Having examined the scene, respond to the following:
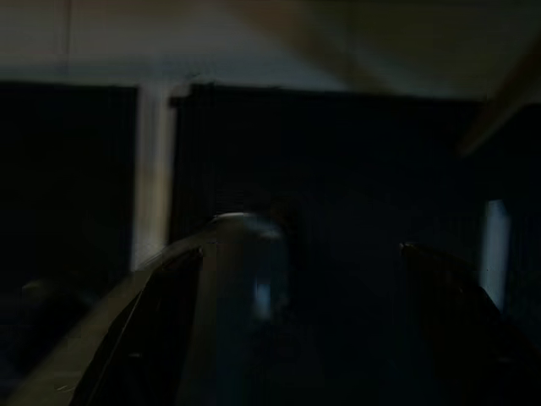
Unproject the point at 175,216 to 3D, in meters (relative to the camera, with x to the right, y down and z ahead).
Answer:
(-0.185, 0.033, 0.674)

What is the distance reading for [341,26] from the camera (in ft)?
2.11

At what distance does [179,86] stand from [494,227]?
2.088 ft

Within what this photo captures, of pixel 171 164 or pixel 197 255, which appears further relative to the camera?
pixel 171 164

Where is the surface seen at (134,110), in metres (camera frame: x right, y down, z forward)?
(-0.267, -0.176, 0.678)

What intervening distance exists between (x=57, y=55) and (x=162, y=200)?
38.0 centimetres

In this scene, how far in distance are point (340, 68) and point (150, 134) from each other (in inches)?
15.19

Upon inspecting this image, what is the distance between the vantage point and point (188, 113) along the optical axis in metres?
0.67

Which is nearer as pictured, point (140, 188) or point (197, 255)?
point (197, 255)

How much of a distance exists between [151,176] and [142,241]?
13.1 cm

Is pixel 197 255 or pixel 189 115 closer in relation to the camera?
pixel 197 255

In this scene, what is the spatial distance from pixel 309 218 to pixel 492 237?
0.32m

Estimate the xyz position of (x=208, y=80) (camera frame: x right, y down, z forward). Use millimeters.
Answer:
(-119, -229, 662)

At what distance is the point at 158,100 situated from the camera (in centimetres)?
67.2

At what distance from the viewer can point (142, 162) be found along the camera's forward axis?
2.222ft

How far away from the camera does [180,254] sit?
102mm

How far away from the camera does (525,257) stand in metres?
0.60

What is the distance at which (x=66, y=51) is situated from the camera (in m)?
0.71

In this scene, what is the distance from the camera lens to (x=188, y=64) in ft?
2.18

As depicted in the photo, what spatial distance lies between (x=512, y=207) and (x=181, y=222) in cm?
60.7

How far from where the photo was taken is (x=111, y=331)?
0.237 ft
